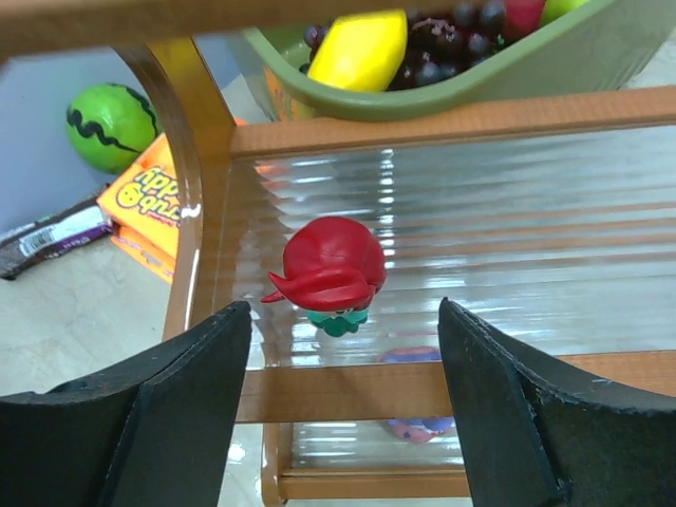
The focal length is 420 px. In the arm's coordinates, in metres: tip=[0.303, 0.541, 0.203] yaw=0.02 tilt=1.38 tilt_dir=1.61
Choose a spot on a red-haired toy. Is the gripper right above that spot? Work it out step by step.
Red-haired toy: pixel (334, 258)
Where the gripper would land: (342, 309)
Gap right in the image ≈ 0.002 m
Gap up in the image ≈ 0.005 m
Image right, in the arm's axes = (cos(yaw), sin(yaw)) = (cos(0.02), sin(0.02)) = (1.000, 0.020)
Image up, in the arm's axes = (-sin(yaw), cos(yaw)) = (-0.020, 1.000)
Move = gap right × image right + gap up × image up = 0.002 × (1.000, 0.020) + 0.005 × (-0.020, 1.000) = (0.002, 0.005) m
Target = tip + move = (0.303, 0.541) + (0.002, 0.005) = (0.305, 0.546) m
Distance to move = √(0.002² + 0.005²) = 0.005 m
Lined up (within 0.02 m)? 0.005 < 0.02, so yes
